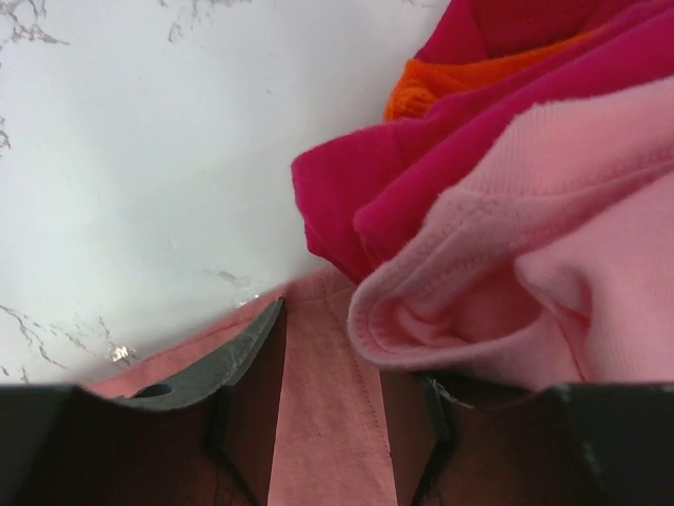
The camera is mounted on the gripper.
How far is pixel (539, 100) from me, looking through this camera? -> 8 cm
How far is pixel (150, 315) from me, looking through this camera? -> 17 cm
How far is pixel (472, 326) from me, looking through this camera? -> 8 cm
How far is pixel (134, 117) from me, looking through this camera? -> 15 cm
How far is pixel (455, 319) from me, looking through this camera? -> 8 cm
How far is pixel (571, 183) from me, looking through this camera? -> 7 cm
